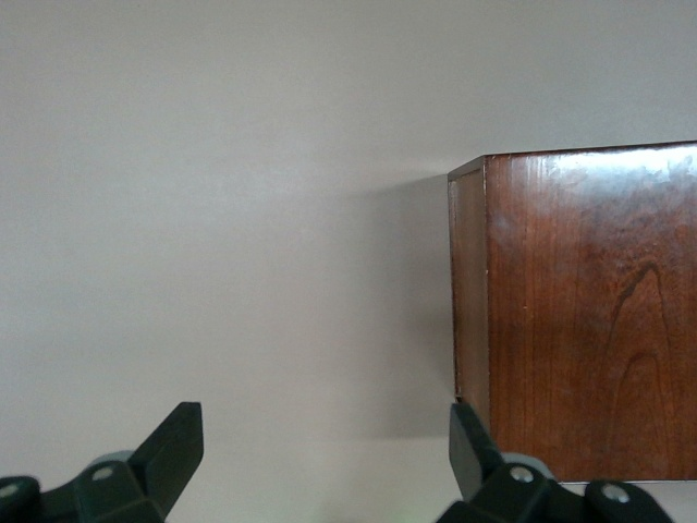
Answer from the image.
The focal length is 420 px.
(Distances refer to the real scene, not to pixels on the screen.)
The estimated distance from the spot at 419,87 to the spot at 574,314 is 37 cm.
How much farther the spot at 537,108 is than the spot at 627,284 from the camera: 18 cm.
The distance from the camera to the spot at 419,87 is 60 cm.
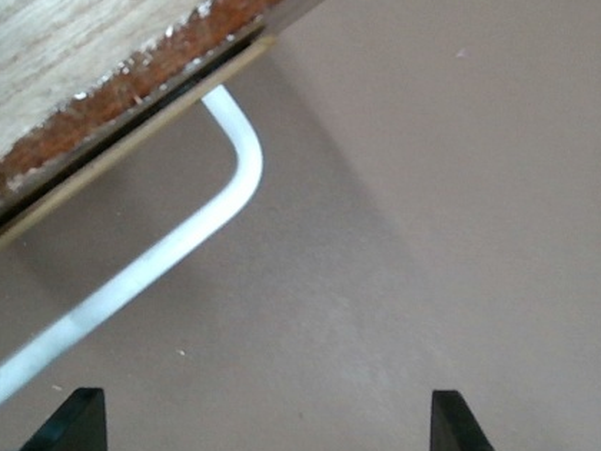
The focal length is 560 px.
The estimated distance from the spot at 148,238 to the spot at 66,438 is 16 cm.
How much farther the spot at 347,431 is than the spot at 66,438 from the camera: 18 cm.
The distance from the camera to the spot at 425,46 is 33 cm.
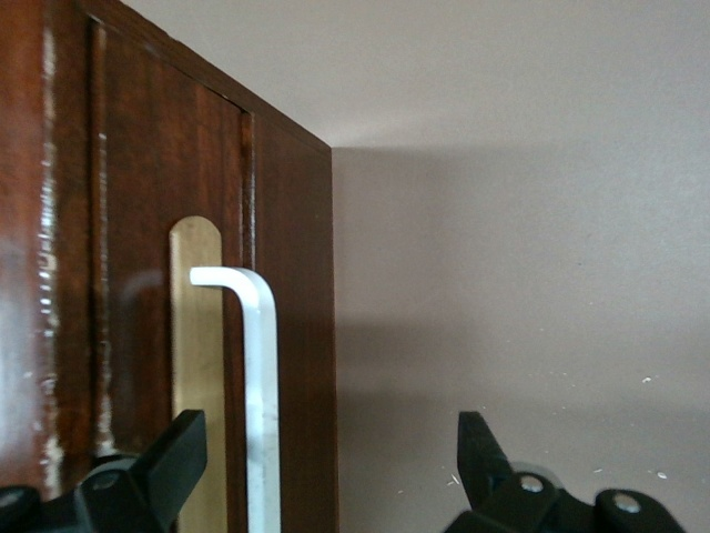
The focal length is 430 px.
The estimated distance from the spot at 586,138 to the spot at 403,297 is 15 cm.
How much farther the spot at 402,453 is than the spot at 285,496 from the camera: 6 cm.
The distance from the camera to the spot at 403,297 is 30 cm.
